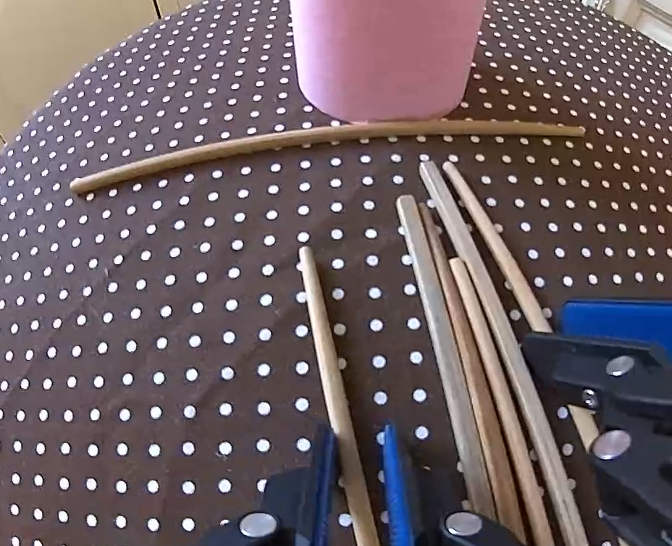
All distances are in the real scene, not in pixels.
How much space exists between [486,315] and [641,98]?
0.190 metres

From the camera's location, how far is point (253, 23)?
0.235 m

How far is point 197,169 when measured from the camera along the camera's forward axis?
178 mm

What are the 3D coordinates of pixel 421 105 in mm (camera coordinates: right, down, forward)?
(35, -71, 177)

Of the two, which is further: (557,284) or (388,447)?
(557,284)

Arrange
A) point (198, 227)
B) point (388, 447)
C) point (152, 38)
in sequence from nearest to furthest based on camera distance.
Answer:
point (388, 447)
point (198, 227)
point (152, 38)

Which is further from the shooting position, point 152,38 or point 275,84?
point 152,38

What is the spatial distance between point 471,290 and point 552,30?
0.700 feet

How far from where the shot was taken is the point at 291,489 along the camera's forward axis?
8.8 cm

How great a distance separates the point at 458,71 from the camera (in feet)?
0.556

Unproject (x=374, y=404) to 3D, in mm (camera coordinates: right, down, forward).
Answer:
(12, 40, 131)

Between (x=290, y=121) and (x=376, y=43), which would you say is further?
(x=290, y=121)

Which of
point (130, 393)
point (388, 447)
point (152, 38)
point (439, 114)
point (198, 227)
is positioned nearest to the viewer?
point (388, 447)

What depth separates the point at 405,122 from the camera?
182 mm

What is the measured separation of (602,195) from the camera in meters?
0.169

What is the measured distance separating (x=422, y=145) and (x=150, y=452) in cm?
15.6

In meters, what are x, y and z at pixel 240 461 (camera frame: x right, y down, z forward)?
(-0.029, 0.056, 0.123)

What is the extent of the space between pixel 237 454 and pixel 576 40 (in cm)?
29.8

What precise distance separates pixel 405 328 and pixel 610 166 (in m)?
0.131

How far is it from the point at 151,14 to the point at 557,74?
2.969ft

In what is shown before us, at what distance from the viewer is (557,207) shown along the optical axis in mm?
165

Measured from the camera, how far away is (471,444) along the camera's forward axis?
0.393ft

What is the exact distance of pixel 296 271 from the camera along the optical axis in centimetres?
15.3
